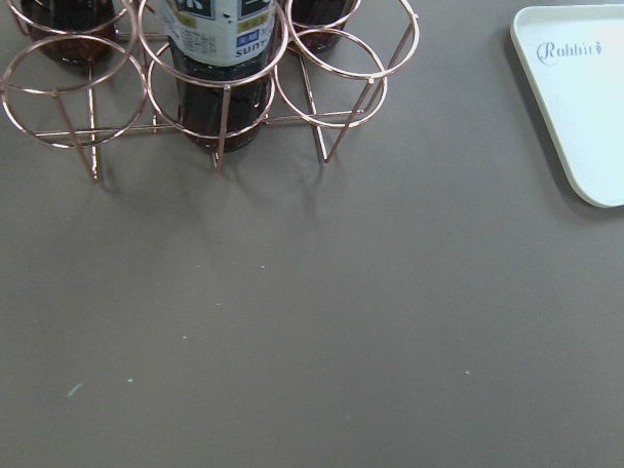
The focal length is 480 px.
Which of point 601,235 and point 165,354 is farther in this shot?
point 601,235

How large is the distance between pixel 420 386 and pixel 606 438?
0.523 ft

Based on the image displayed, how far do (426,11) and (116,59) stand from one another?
299 millimetres

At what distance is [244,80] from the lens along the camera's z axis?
0.890ft

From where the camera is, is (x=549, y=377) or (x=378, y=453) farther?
(x=549, y=377)

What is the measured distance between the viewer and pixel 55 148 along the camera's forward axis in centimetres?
35.0

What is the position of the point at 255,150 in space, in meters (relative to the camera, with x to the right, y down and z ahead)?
(-0.046, -0.068, 0.386)

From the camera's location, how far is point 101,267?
0.331 m

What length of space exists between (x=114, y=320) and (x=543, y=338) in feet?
1.088

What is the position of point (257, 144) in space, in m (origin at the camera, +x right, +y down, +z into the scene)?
(-0.045, -0.073, 0.389)

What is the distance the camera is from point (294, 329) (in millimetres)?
349

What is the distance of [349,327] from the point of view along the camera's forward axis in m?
0.359

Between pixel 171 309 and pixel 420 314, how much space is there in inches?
7.38

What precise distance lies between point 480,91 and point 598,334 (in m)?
0.241

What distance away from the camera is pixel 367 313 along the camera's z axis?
0.365 meters

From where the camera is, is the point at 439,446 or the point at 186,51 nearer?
the point at 186,51

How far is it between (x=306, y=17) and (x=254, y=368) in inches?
10.68

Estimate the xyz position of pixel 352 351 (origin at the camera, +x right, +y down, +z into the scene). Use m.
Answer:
(0.030, 0.087, 0.354)

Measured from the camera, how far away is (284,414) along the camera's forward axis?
0.329 meters

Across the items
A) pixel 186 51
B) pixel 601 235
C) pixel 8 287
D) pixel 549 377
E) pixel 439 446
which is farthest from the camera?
pixel 601 235

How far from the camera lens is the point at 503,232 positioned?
0.415 meters

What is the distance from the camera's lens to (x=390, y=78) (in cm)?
44.0

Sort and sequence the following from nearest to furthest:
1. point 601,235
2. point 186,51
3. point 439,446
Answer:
1. point 186,51
2. point 439,446
3. point 601,235
